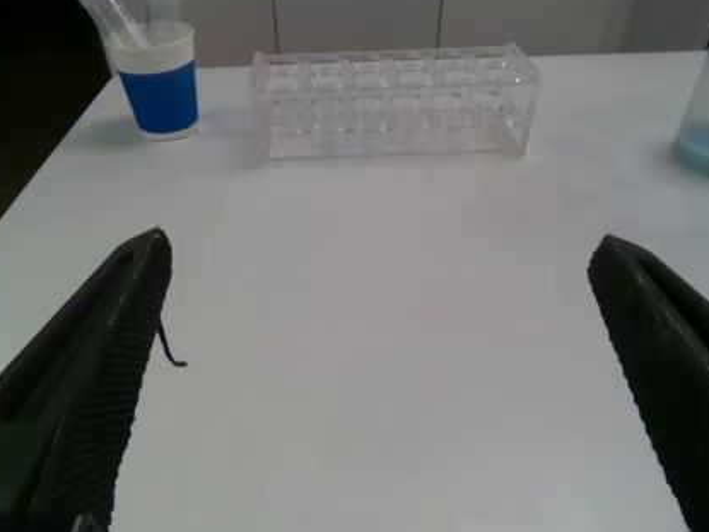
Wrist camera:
Question: Estimate depth: the spot at pixel (216, 496). Round it. Spell it out.
Answer: twenty-five centimetres

Question: What's the depth of the spot at pixel (29, 79) in this frame? Round it. Spell it out.
Answer: two hundred sixty-seven centimetres

Question: is the spot at pixel (482, 407) further away than 48 centimetres from cam
Answer: nope

Question: What depth would a depth sensor at the camera report for the spot at pixel (443, 496)? Round it. Spell it out.
Answer: twenty-six centimetres

Question: How far off is the spot at pixel (183, 94) from whoever took this picture? Round it. Spell it out.
Answer: fifty centimetres

